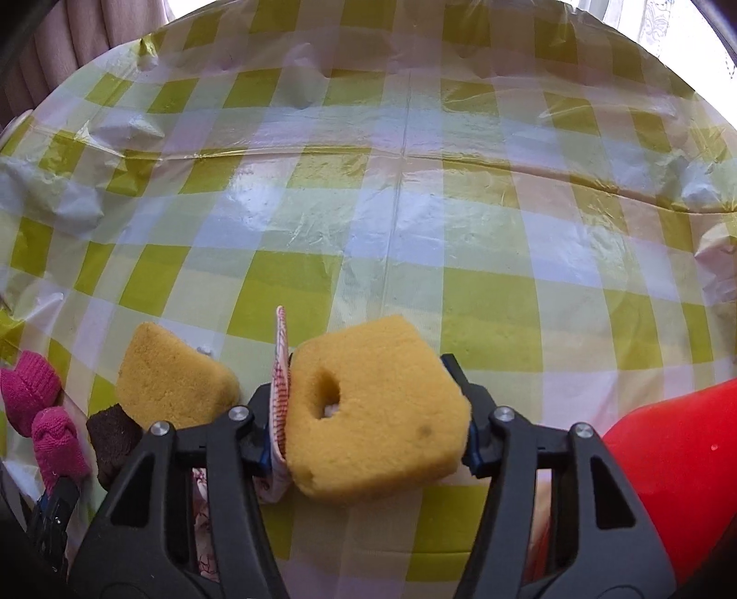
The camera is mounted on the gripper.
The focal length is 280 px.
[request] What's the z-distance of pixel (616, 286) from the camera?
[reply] 13.9 centimeters.
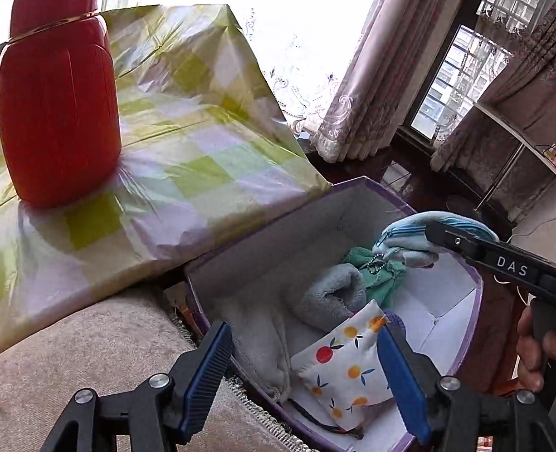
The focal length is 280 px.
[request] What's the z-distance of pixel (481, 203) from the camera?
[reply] 149.0 centimeters.
